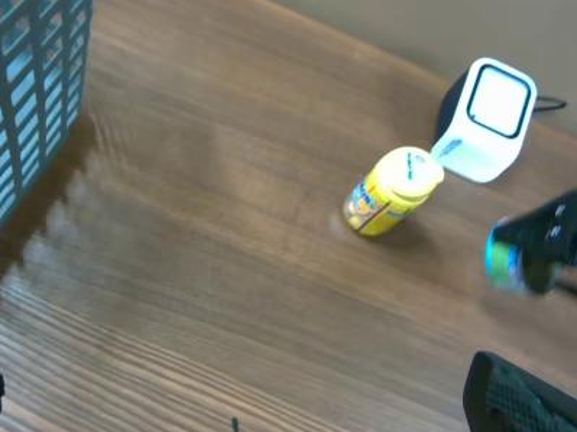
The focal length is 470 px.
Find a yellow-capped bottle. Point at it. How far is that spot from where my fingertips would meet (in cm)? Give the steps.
Where the fingertips would meet: pixel (227, 379), depth ≈ 9.5 cm
Yellow-capped bottle: pixel (394, 189), depth ≈ 43.1 cm
Ahead = object depth − fingertip depth = 43.1 − 9.5 = 33.6 cm
Right of the fingertips ≈ 15.0 cm
Down from the fingertips ≈ -5.5 cm
Total distance = √(ahead² + right² + down²) = √(33.6² + 15.0² + (-5.5)²) = 37.2 cm
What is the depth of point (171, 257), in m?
0.450
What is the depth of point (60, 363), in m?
0.384
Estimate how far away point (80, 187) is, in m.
0.462
